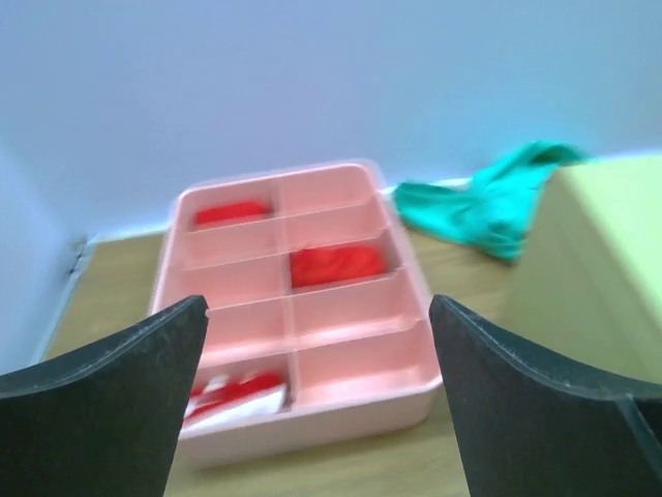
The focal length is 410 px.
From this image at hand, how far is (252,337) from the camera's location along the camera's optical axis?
1.344ft

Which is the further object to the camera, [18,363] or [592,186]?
[18,363]

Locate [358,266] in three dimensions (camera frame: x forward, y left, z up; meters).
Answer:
(0.392, -0.024, -0.013)

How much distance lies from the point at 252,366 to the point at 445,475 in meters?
0.17

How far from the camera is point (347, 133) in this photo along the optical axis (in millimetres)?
529

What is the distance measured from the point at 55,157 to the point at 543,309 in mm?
562

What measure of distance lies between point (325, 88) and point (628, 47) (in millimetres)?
380

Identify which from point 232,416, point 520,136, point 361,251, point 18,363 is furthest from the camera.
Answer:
point 520,136

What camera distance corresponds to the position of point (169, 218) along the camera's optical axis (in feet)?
1.90

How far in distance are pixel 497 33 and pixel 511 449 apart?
50.4cm

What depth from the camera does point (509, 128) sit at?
555 millimetres

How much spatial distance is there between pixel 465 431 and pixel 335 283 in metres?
0.28

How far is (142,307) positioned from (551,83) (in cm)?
57.8

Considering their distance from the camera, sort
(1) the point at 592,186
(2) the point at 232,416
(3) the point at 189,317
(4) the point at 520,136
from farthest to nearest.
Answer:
(4) the point at 520,136 > (2) the point at 232,416 > (1) the point at 592,186 > (3) the point at 189,317

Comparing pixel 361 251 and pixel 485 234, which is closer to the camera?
pixel 361 251

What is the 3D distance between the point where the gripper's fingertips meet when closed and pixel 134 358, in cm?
6.7

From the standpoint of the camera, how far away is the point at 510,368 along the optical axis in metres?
0.08

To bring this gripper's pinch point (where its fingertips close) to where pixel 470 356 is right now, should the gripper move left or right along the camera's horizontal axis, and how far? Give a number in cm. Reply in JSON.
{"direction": "right", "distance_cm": 4.3}

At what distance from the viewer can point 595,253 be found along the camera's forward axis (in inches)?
9.48

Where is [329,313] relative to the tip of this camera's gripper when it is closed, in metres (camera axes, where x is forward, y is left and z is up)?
(0.254, -0.002, -0.040)

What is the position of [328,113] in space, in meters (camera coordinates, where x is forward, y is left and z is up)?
(0.505, 0.007, 0.175)

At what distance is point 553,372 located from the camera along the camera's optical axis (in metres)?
0.08

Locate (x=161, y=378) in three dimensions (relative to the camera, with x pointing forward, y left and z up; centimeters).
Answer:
(11.2, 4.8, -3.5)

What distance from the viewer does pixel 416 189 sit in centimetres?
54.5

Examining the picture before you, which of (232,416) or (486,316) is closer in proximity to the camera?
(232,416)

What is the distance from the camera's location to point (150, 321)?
11.5 centimetres

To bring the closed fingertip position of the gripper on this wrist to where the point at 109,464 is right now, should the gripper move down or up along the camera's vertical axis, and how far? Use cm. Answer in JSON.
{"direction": "down", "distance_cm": 2.7}
